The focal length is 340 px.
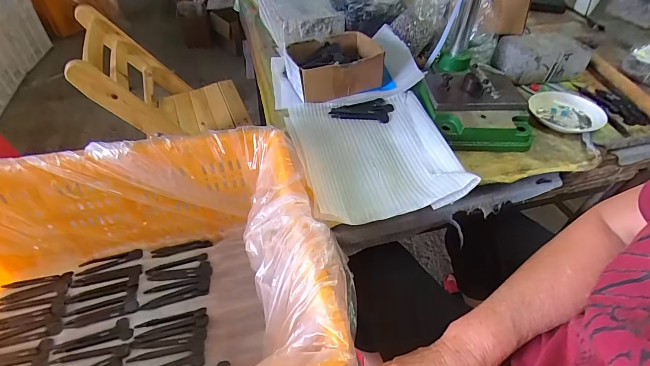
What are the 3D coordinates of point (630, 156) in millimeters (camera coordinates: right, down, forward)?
(460, -39, 508)

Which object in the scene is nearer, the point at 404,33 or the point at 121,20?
the point at 404,33

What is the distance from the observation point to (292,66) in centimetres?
57.1

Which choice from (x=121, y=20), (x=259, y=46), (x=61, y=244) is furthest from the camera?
(x=121, y=20)

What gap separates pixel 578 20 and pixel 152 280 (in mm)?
1089

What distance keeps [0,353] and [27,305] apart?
6.8 cm

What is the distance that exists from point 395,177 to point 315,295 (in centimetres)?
21.5

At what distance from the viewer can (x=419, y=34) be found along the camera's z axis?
2.124 ft

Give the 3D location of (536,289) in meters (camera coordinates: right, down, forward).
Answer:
(0.193, 0.097, 0.308)

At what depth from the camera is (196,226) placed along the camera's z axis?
1.923 feet

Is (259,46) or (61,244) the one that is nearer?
(61,244)

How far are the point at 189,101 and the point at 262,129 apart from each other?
631 mm

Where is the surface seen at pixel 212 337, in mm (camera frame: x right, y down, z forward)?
(-160, 220, 480)

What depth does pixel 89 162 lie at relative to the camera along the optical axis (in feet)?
1.465

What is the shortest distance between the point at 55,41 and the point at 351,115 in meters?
1.823

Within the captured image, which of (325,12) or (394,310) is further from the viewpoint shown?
(325,12)

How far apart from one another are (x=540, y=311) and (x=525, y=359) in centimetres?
4.5

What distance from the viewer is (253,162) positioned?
502 millimetres

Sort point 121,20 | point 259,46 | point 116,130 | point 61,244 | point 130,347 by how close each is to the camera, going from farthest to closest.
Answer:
point 121,20 > point 116,130 > point 259,46 > point 61,244 > point 130,347

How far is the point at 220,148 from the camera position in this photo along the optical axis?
481 mm

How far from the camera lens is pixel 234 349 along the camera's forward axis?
476 mm

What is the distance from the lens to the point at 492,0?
611 millimetres

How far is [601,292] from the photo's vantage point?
22.9 cm
